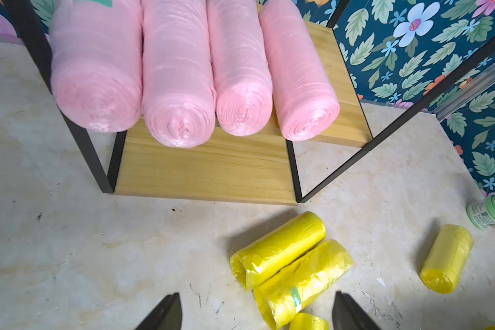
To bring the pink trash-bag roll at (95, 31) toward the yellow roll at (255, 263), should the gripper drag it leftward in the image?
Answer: no
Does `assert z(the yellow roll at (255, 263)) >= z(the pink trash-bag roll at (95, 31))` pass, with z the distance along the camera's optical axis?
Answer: yes
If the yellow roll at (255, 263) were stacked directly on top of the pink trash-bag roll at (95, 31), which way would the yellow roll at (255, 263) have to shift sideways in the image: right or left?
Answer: left
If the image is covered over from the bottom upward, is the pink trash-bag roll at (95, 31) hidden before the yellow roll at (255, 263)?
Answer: no
